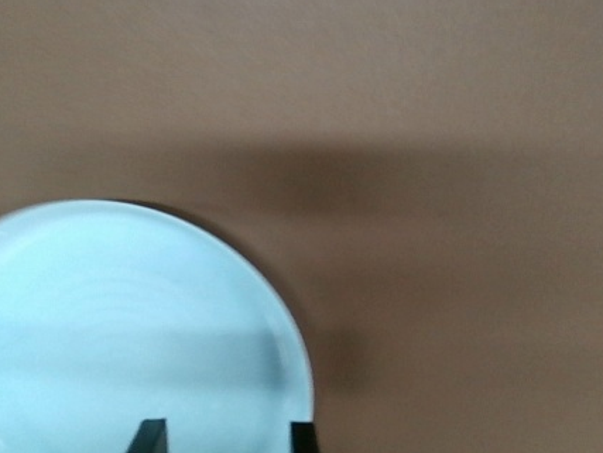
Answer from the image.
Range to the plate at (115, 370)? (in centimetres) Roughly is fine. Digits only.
26
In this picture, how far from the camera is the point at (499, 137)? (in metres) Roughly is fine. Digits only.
0.23
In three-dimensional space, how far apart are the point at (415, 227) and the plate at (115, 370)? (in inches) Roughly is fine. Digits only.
6
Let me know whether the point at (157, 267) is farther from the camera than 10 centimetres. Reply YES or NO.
YES
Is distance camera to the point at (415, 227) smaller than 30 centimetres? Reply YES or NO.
YES
